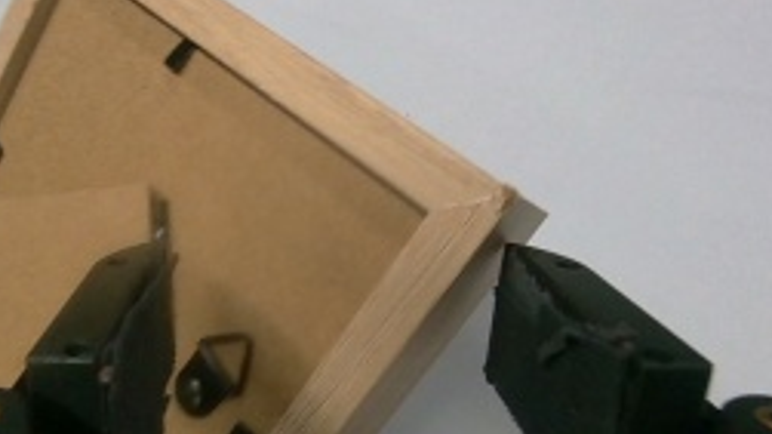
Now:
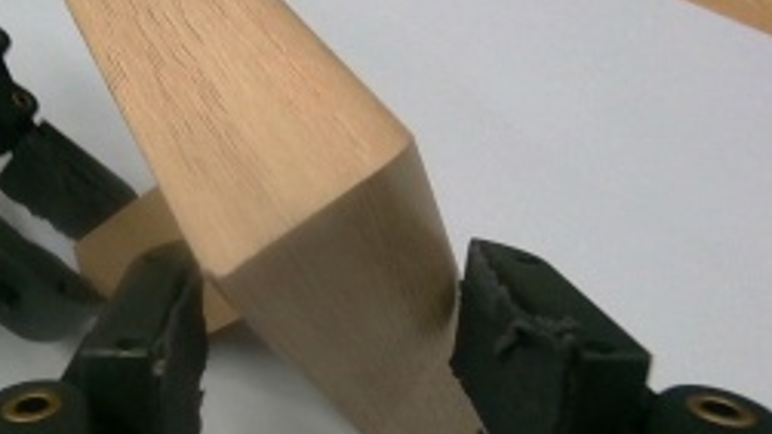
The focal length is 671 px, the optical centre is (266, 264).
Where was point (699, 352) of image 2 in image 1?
hidden
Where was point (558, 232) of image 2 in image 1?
hidden
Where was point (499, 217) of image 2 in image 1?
hidden
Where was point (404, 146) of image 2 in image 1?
moved
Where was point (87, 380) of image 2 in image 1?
on the gripper
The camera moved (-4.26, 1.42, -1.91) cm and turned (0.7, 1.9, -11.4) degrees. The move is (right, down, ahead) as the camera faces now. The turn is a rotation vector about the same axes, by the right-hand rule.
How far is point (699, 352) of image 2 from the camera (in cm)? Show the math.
In image 1: hidden, so can't triangulate
Depth by eye ≈ 19.5 cm
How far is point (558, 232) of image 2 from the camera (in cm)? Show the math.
In image 1: hidden, so can't triangulate
Depth by eye ≈ 22.8 cm
